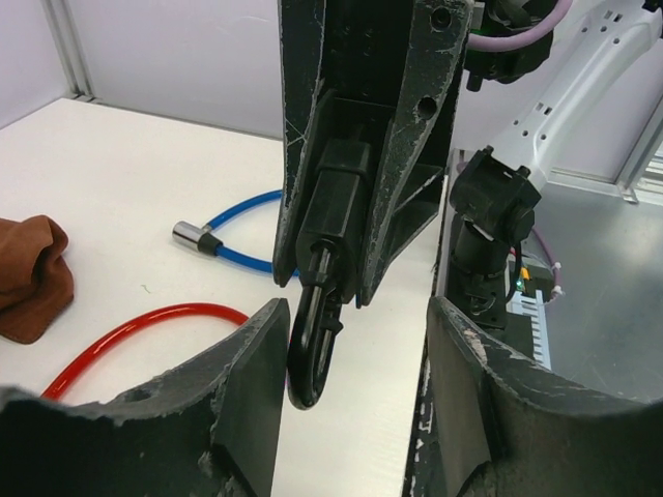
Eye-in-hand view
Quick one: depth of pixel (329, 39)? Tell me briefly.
Seen from the camera, pixel (329, 39) lies at a depth of 0.188 meters.
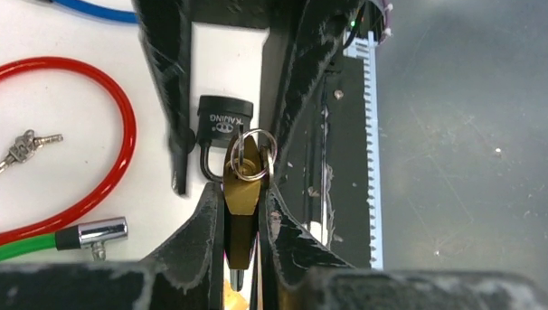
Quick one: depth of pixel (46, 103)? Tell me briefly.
Seen from the camera, pixel (46, 103) lies at a depth of 0.370 meters.
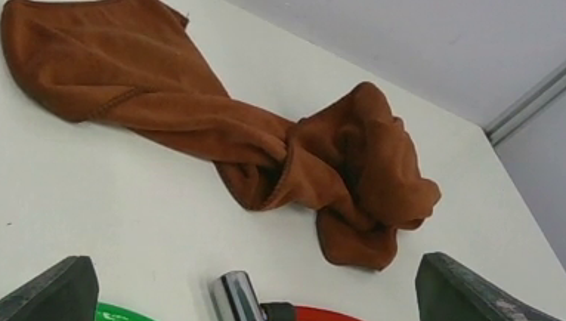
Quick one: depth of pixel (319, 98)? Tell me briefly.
Seen from the camera, pixel (319, 98) lies at a depth of 0.695 meters.
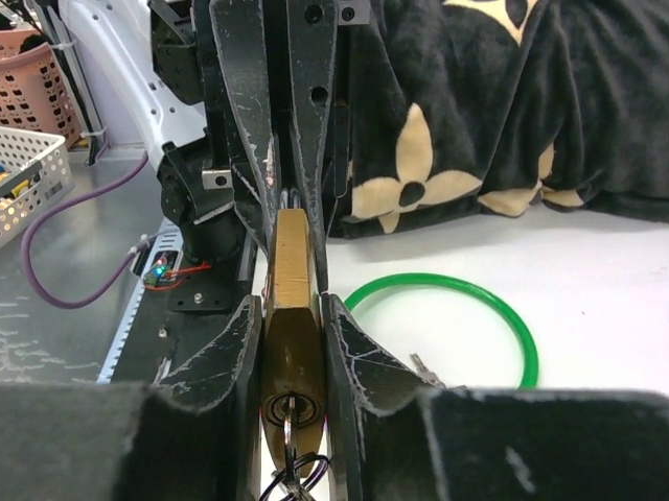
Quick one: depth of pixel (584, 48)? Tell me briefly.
Seen from the camera, pixel (584, 48) lies at a depth of 0.501 meters.
